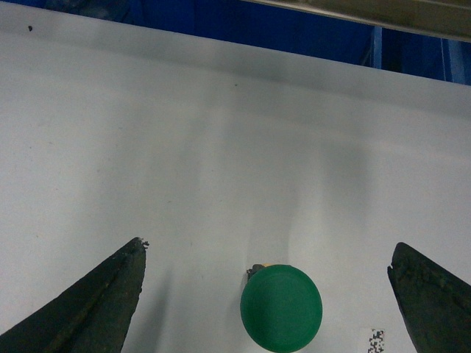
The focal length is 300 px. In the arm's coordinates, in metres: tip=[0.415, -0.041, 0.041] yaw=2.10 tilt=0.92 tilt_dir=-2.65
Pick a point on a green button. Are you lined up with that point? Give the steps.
Green button: at (281, 307)
Where the gripper would land, going straight down: (255, 267)
Gap right in the picture ≈ 0.011 m
Gap up in the picture ≈ -0.018 m
Picture right, in the arm's axes = (cos(yaw), sin(yaw)) = (cos(2.10), sin(2.10)) = (-0.505, 0.863)
Picture up, in the arm's axes = (-sin(yaw), cos(yaw)) = (-0.863, -0.505)
Move = gap right × picture right + gap up × picture up = 0.011 × (-0.505, 0.863) + (-0.018) × (-0.863, -0.505) = (0.010, 0.019) m
Goal = tip + move = (0.415, -0.041) + (0.010, 0.019) = (0.425, -0.022) m
Length of the move = √(0.010² + 0.019²) = 0.021 m
Lined up (within 0.02 m)? 0.021 ≥ 0.02, so no
